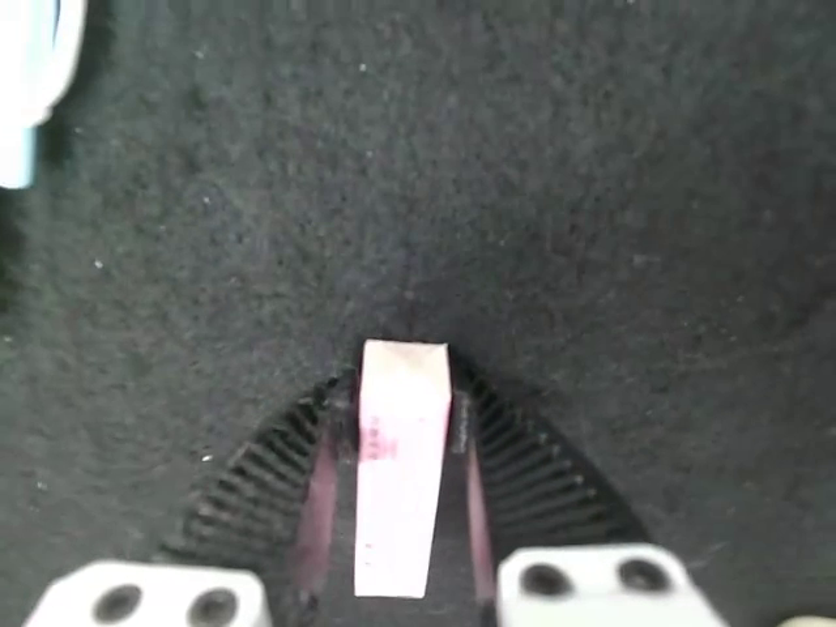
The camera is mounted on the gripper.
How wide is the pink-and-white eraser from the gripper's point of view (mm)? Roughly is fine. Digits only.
17

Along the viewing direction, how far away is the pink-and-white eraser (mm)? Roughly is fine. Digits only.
124

